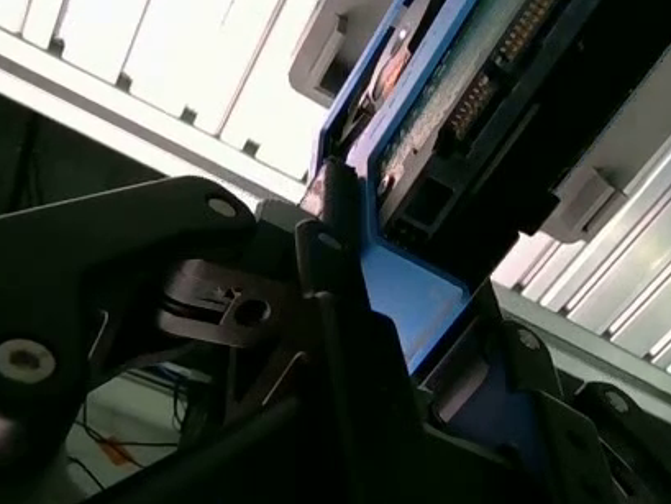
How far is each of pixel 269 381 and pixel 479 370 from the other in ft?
0.146

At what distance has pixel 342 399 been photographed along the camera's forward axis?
79mm

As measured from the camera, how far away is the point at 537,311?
0.444 metres

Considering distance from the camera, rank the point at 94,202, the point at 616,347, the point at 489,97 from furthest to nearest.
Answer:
1. the point at 616,347
2. the point at 489,97
3. the point at 94,202

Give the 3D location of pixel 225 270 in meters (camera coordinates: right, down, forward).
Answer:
(-0.018, 0.003, 0.105)

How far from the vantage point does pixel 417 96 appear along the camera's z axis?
151mm

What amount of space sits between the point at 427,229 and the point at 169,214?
0.053m

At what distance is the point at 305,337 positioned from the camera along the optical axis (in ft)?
0.308

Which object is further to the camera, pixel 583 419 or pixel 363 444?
pixel 583 419

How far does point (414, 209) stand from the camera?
0.130 metres

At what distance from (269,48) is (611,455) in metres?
0.305

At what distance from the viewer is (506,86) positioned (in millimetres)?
118

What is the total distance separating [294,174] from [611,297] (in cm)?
23.0

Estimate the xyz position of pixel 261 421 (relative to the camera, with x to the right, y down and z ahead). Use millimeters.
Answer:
(-9, 21, 79)

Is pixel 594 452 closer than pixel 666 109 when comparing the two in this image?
Yes

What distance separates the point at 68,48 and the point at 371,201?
0.292 meters

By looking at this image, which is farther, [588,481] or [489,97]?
[489,97]

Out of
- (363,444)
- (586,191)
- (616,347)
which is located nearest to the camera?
(363,444)

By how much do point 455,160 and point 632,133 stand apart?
11.51 inches

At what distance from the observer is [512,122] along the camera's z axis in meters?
0.120

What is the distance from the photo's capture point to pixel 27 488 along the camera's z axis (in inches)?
2.71

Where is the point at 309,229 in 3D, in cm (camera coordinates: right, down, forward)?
(-0.5, -0.4, 11.7)

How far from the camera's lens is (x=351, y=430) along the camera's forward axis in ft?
0.245
